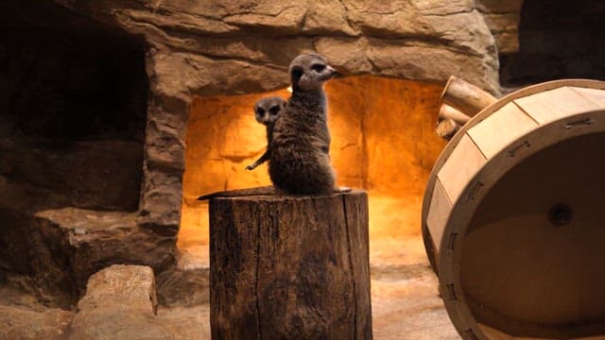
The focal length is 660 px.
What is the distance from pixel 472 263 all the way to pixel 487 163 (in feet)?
2.48

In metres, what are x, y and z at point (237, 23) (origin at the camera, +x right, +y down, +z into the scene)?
(-0.48, -1.08, 4.86)

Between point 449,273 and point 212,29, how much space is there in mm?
2974

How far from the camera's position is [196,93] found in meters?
4.89

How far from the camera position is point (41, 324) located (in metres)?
3.86

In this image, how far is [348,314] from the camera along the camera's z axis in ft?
8.59

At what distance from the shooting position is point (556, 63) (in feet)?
26.4

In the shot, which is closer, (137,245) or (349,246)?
(349,246)

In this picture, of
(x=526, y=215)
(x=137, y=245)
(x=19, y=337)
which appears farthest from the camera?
(x=137, y=245)

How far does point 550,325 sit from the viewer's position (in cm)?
303

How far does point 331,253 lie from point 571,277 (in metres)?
1.22

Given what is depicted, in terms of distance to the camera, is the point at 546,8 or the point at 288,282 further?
the point at 546,8

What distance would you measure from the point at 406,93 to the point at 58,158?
3.15 m

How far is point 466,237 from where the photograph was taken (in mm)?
2990

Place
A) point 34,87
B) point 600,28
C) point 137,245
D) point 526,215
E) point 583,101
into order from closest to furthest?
point 583,101, point 526,215, point 137,245, point 34,87, point 600,28

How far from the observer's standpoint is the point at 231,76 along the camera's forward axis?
4.91 meters

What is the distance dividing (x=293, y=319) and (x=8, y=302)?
322cm

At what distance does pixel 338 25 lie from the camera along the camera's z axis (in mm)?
5047

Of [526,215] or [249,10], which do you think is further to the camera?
[249,10]

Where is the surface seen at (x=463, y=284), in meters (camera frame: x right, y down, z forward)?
(0.73, 0.52, 3.01)

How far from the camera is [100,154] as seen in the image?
219 inches

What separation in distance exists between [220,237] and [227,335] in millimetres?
392

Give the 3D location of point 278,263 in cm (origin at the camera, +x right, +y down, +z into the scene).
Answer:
(-9, 36, 254)
